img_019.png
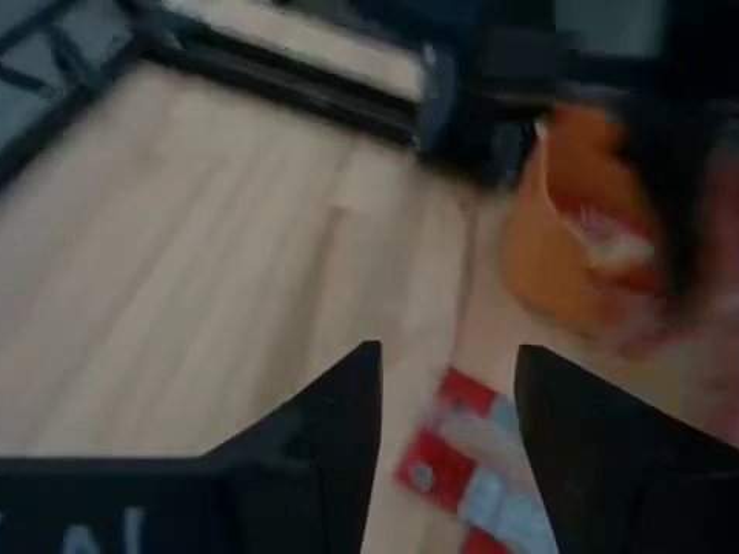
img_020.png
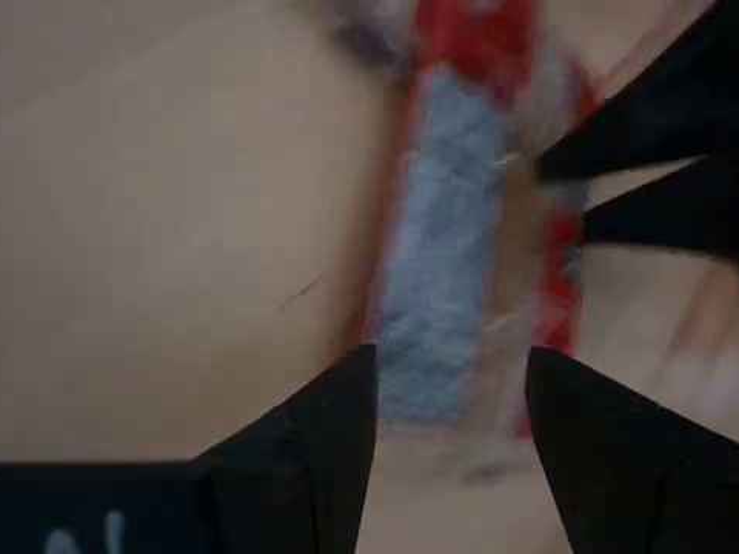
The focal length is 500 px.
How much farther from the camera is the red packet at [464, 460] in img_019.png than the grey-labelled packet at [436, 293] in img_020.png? 21.1 centimetres.
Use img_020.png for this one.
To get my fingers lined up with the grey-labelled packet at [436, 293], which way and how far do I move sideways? Left: 0.3 centimetres.
